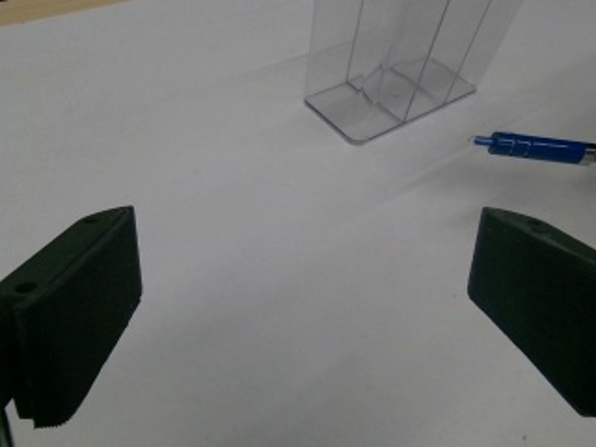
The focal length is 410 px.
Q1. Is distance camera to the pen seen at (550, 148) smaller than 400 mm? Answer in JSON.
A1. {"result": true}

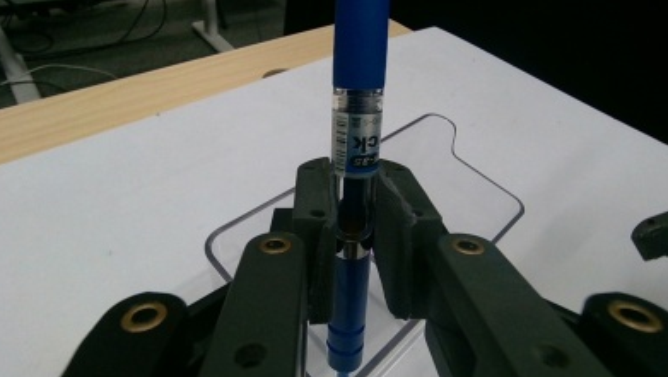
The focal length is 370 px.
Q2. Is distance camera to the blue pen seen at (361, 70) smaller than 200 mm? Answer in JSON.
A2. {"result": true}

